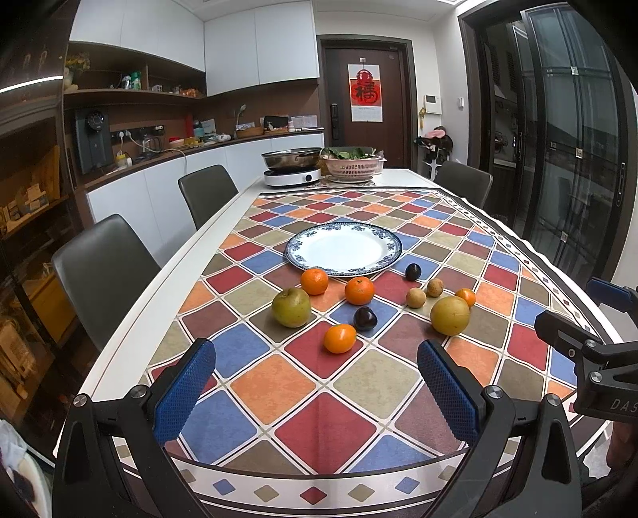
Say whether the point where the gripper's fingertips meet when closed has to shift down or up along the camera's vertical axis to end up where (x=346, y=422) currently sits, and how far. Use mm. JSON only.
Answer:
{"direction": "down", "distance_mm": 102}

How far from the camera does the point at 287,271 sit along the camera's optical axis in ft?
1.362

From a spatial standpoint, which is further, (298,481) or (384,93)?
(384,93)

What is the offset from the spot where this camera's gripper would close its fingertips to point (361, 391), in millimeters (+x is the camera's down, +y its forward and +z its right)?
(83, 87, 45)

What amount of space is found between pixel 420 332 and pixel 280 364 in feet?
0.554

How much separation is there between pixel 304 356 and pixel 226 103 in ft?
8.268

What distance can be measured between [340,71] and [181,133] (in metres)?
1.682

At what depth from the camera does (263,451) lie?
168 mm

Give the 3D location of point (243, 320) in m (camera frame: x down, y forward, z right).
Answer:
(0.067, 0.317, -0.099)

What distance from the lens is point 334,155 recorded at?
1.009m

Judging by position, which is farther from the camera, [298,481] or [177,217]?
[177,217]

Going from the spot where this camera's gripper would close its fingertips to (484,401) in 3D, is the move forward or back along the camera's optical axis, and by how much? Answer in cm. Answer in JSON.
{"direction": "back", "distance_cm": 7.4}

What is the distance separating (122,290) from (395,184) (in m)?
1.111

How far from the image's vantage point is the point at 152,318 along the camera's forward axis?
325mm

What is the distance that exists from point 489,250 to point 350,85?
94.53 inches

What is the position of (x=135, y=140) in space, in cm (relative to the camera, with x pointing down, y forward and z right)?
(-88.7, 115.1, -122.7)

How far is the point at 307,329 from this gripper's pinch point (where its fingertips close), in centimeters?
17.0

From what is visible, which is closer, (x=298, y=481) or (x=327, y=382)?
(x=298, y=481)

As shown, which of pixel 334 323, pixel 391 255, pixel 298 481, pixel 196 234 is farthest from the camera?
pixel 196 234

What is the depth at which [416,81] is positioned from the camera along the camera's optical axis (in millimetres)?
1759

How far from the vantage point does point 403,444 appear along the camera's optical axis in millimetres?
163

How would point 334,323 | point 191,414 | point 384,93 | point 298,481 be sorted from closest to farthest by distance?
1. point 298,481
2. point 191,414
3. point 334,323
4. point 384,93

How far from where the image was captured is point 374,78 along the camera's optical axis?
1.908 metres

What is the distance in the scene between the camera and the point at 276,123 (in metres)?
1.961

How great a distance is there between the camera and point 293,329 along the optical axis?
298 mm

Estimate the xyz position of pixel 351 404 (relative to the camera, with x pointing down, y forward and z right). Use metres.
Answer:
(0.126, 0.206, 0.033)

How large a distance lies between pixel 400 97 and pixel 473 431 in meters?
2.840
